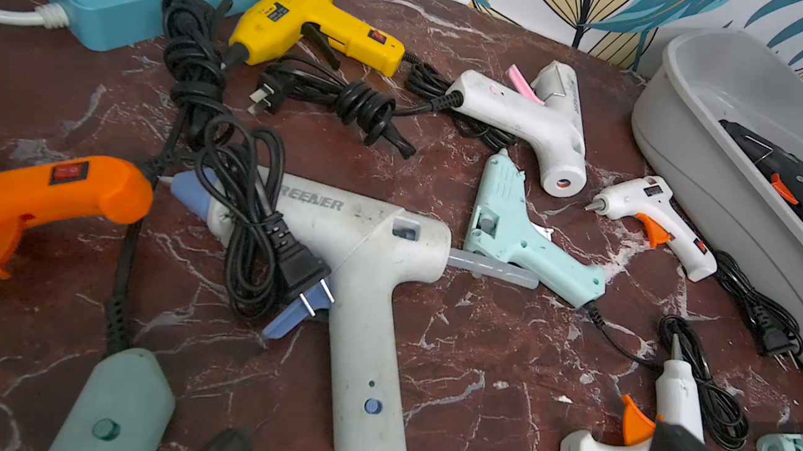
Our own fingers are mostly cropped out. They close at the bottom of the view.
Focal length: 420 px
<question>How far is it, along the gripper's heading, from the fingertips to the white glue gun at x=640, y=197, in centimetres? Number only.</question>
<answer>30.5</answer>
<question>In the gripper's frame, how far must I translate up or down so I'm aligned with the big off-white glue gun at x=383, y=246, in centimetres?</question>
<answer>down: 4.5</answer>
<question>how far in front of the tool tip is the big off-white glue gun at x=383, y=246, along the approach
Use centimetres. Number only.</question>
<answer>15.1</answer>
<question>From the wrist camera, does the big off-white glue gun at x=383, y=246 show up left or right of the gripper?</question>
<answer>left</answer>
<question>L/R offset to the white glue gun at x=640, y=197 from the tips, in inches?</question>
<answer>right: 7.3</answer>
